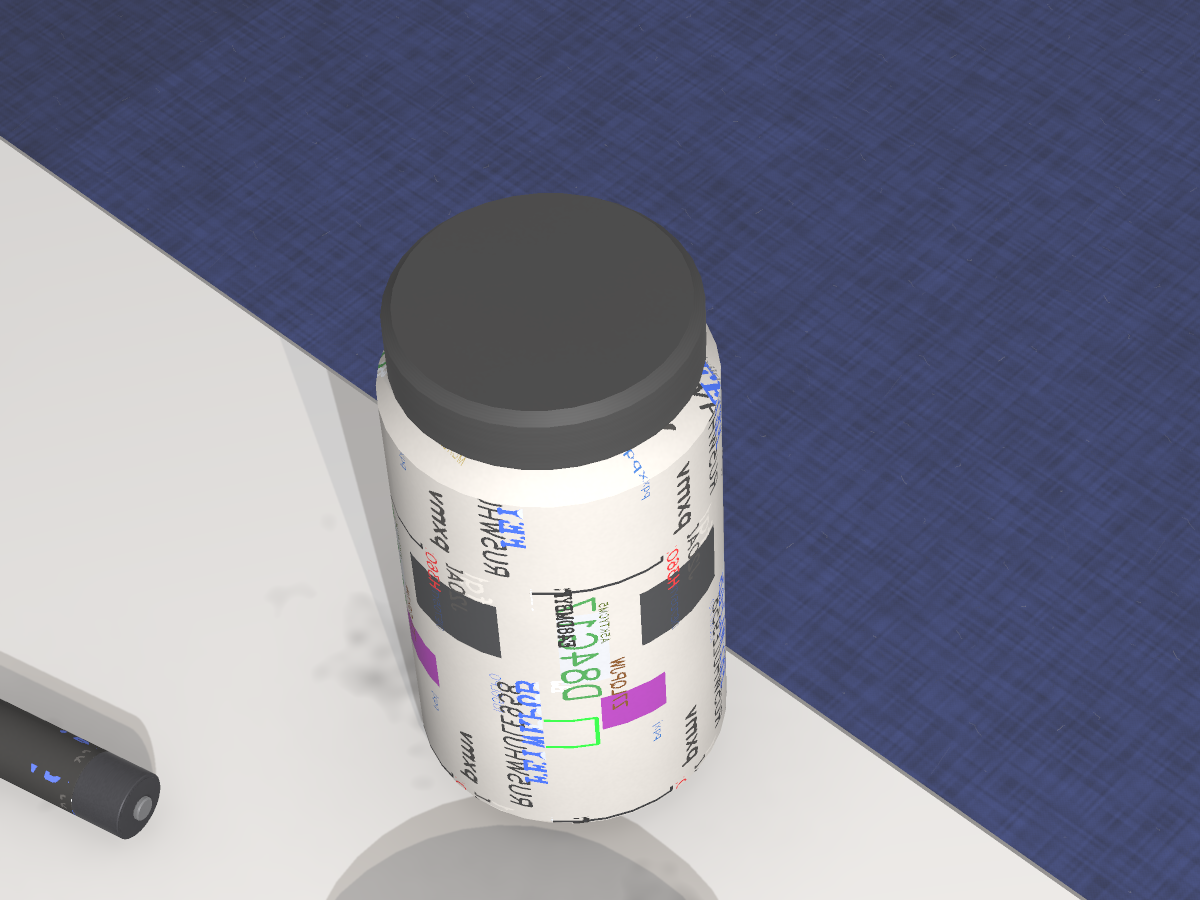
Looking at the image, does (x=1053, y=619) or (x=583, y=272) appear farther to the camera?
(x=1053, y=619)

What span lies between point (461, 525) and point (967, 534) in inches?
50.22

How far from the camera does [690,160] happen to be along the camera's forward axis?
2.013 m

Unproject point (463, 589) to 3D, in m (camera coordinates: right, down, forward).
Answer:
(-0.025, 0.025, 0.554)

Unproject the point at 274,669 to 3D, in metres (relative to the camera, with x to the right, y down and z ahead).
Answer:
(-0.068, 0.046, 0.637)

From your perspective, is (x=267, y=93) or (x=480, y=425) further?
(x=267, y=93)

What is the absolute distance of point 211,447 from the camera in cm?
67.9

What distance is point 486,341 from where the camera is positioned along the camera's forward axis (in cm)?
52.8

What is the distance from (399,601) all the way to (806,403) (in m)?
1.231

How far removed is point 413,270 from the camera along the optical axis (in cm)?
54.0

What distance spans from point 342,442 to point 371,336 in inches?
49.00

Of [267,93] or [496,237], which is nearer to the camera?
[496,237]

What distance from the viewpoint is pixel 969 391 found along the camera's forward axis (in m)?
1.866

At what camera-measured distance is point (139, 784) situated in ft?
1.978

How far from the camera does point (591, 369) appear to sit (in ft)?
1.715

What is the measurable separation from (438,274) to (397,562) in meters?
0.129

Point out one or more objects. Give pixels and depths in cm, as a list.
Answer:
- battery [75, 773]: 60.5 cm

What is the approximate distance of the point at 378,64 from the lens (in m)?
2.089
